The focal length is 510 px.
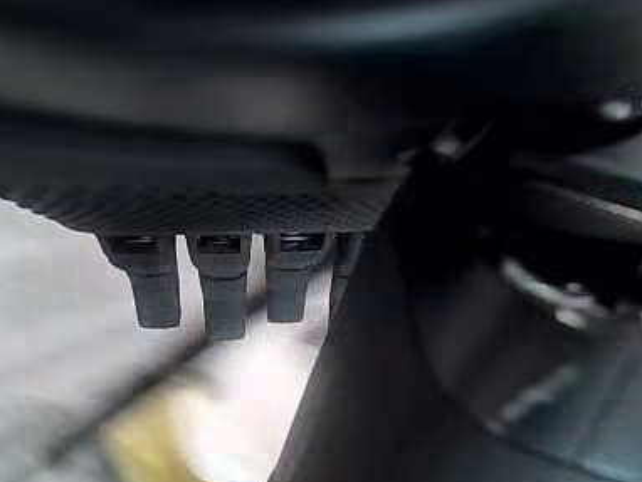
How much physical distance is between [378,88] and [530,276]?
24mm

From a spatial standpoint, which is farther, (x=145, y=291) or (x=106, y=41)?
(x=145, y=291)

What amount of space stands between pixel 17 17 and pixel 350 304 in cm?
4.7

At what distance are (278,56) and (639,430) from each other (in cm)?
5.1

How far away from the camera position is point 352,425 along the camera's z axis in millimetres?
63

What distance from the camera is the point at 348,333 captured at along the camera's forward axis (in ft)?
0.215

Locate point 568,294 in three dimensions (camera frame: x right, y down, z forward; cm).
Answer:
(2.4, 0.5, 5.2)

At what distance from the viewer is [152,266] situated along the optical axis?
0.439 ft

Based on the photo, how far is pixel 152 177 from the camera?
6.4 cm

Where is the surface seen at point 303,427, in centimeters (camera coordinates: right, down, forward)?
(-0.3, 2.7, 7.2)

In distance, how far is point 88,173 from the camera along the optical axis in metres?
0.061

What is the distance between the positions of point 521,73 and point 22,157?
5.5 cm

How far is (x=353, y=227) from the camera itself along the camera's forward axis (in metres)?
0.090

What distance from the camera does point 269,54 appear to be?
0.052 meters

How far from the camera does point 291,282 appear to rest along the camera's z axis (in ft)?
0.513

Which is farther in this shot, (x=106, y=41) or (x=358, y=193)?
(x=358, y=193)

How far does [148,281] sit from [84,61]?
0.101 metres

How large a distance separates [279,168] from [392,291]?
2.1 centimetres

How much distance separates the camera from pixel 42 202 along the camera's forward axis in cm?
7.2

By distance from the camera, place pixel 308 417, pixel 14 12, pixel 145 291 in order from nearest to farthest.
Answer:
1. pixel 14 12
2. pixel 308 417
3. pixel 145 291

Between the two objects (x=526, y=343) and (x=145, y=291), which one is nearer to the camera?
(x=526, y=343)

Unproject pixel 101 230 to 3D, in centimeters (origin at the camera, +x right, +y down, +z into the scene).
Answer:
(-3.9, -0.2, 8.8)

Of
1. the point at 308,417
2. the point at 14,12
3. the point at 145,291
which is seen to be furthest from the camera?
the point at 145,291
